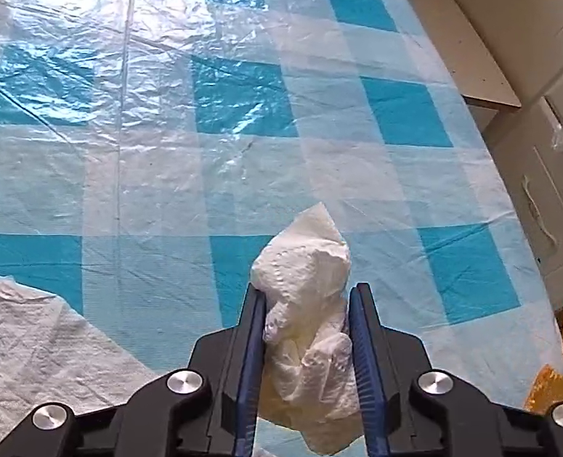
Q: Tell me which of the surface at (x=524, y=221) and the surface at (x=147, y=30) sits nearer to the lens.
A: the surface at (x=147, y=30)
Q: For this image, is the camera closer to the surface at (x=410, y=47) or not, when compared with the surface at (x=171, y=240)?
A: no
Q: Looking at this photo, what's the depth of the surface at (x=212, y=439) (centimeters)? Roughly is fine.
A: about 7 centimetres
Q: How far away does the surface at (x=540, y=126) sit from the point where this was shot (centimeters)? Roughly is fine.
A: about 66 centimetres
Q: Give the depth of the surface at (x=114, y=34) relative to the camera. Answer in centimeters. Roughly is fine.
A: about 23 centimetres
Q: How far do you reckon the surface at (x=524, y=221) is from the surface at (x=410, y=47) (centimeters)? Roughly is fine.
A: about 53 centimetres
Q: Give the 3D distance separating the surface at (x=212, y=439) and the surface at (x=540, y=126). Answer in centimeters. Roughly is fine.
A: about 77 centimetres
